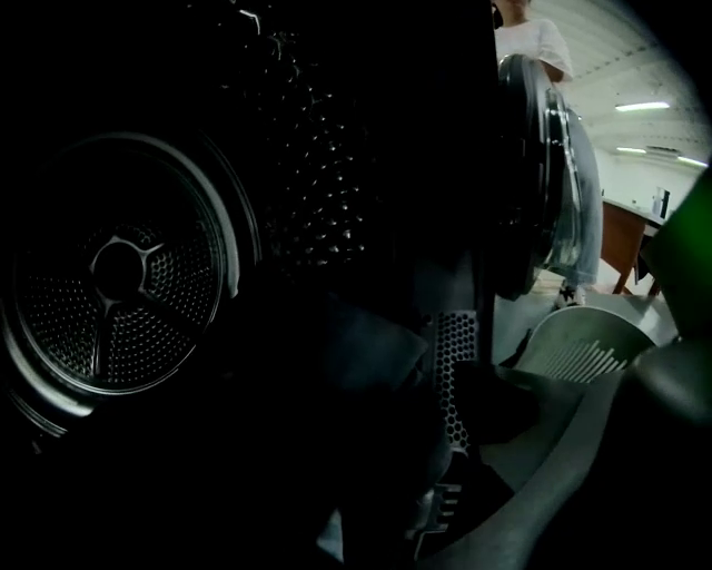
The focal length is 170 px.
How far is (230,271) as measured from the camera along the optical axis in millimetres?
304

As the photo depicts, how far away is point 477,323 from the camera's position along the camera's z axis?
0.443ft

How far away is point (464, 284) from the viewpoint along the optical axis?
14.4 centimetres

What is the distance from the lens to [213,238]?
27.9 centimetres

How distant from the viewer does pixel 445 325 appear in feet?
0.47

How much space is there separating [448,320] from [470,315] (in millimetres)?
21

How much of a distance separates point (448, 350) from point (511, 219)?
0.454ft

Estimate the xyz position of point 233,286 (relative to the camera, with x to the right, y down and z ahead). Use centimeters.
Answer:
(-27.1, 0.5, 30.8)

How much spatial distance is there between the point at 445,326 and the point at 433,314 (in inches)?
0.62

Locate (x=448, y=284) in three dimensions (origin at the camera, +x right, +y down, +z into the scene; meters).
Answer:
(0.083, 0.000, 0.149)

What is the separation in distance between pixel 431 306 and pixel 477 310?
0.04 m

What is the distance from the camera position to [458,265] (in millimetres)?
145

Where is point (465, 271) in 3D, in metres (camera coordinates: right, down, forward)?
(0.099, -0.013, 0.144)

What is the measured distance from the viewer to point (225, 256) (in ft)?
0.97

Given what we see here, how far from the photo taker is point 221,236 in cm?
28.4

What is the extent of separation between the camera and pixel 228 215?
275mm
